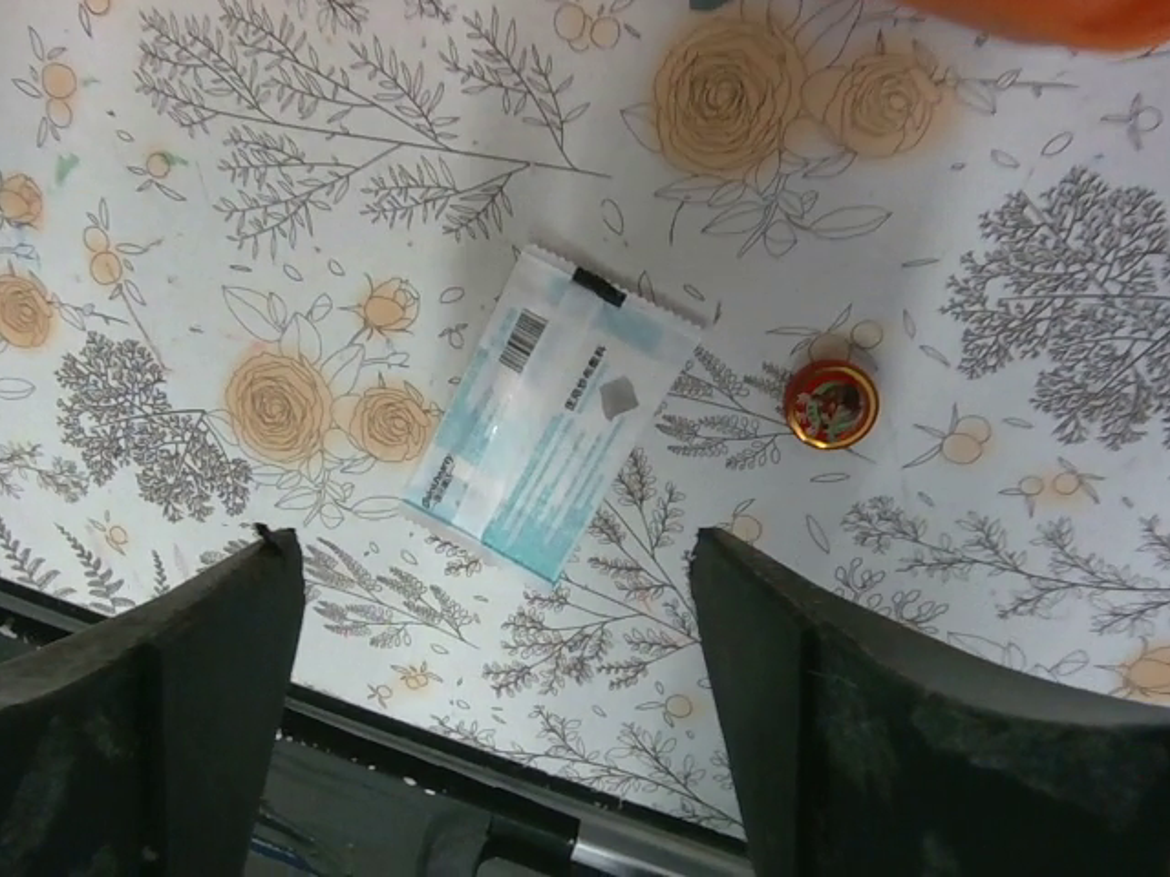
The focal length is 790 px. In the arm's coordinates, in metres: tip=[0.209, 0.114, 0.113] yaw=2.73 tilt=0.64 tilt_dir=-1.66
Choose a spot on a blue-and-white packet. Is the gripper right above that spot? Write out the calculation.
Blue-and-white packet: at (582, 355)
Spot straight below the gripper: (580, 416)
Gap right in the picture ≈ 0.000 m
Gap up in the picture ≈ 0.020 m
Picture right, in the arm's axes = (cos(yaw), sin(yaw)) = (cos(2.73), sin(2.73)) = (-0.916, 0.400)
Picture up, in the arm's axes = (-sin(yaw), cos(yaw)) = (-0.400, -0.916)
Move = gap right × picture right + gap up × picture up = 0.000 × (-0.916, 0.400) + 0.020 × (-0.400, -0.916) = (-0.008, -0.018) m
Target = tip + move = (0.209, 0.114) + (-0.008, -0.018) = (0.201, 0.096) m
Length of the move = √((-0.008)² + (-0.018)²) = 0.01970 m
Lined up (within 0.02 m)? 0.01970 < 0.02, so yes
